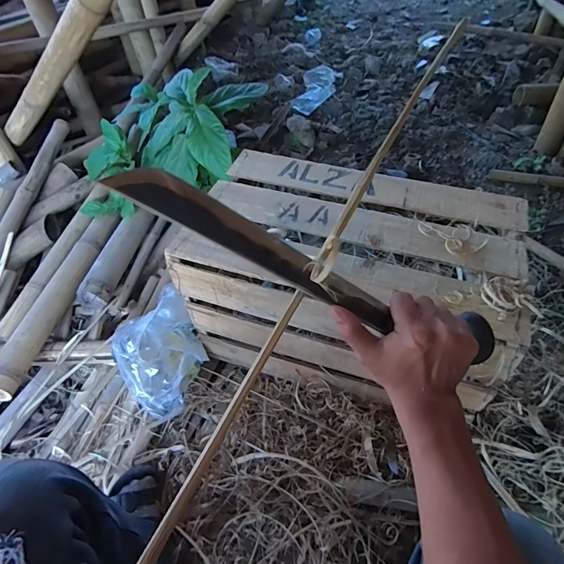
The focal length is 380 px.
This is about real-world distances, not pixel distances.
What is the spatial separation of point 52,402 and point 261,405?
51.9 cm

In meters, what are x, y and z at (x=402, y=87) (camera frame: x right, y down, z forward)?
(0.569, -0.916, 1.781)

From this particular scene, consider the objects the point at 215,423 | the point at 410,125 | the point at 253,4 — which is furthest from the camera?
the point at 253,4

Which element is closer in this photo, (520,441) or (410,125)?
(520,441)

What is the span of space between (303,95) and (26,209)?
3.992 ft

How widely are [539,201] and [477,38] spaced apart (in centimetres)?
134.6

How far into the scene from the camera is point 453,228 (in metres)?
0.664

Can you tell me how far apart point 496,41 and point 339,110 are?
1089 mm

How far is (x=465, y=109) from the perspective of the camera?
1.615 metres

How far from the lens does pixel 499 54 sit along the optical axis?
1.915 metres

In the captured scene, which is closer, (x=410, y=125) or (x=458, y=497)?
(x=458, y=497)

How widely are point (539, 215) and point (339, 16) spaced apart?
1986 mm

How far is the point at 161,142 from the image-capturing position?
1.163m

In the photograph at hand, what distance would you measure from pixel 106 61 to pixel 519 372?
1.964 m

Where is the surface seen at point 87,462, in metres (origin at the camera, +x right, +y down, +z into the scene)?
(-0.392, 0.363, 0.773)

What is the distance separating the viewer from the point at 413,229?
674 millimetres

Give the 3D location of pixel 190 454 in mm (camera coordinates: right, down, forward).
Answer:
(-186, 351, 780)

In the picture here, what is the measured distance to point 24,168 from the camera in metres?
1.219

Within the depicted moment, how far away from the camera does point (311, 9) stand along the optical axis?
2.427m

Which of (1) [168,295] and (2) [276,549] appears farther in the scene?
(1) [168,295]

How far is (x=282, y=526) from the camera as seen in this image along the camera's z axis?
0.666 m

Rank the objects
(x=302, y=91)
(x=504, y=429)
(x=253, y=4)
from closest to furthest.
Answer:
(x=504, y=429), (x=302, y=91), (x=253, y=4)

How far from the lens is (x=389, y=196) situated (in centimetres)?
74.0
